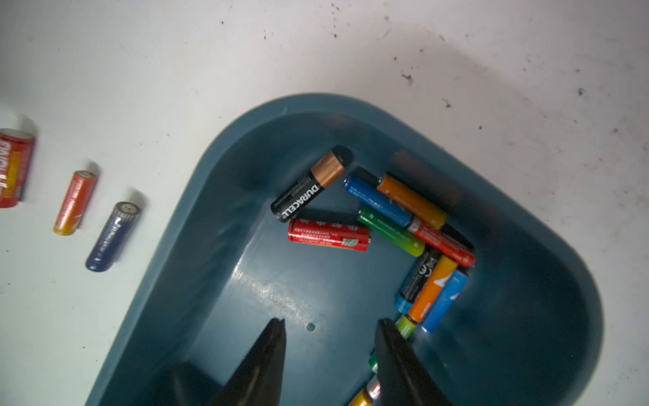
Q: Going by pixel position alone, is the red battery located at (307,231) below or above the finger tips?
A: above
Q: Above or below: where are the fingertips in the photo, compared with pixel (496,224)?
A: below
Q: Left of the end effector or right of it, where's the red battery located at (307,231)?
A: left
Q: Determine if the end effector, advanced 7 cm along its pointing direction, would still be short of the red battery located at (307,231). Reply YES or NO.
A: NO
